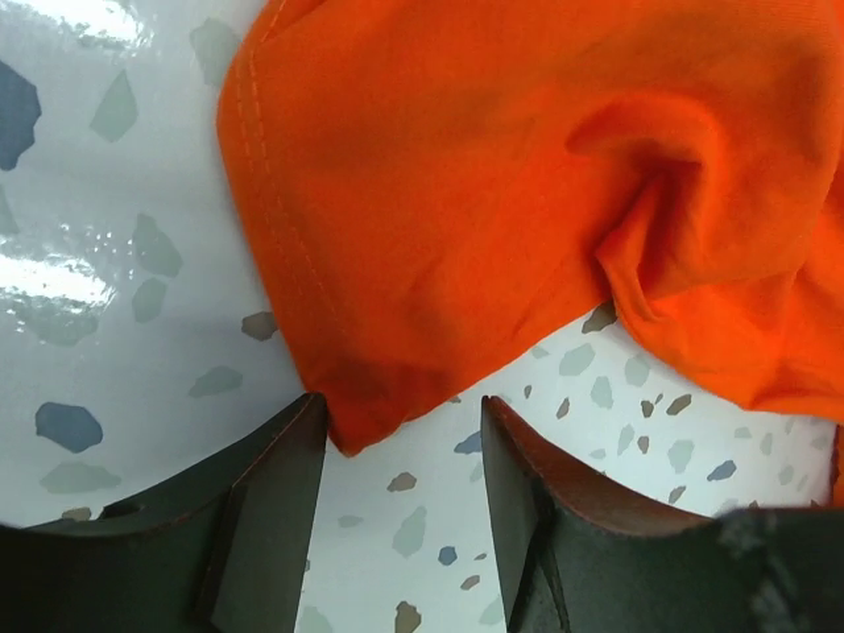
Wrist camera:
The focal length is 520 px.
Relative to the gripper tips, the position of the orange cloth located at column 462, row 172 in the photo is higher.
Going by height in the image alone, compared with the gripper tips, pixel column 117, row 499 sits lower.
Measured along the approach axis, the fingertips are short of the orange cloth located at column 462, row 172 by 1.9 in.
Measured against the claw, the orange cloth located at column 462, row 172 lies right.
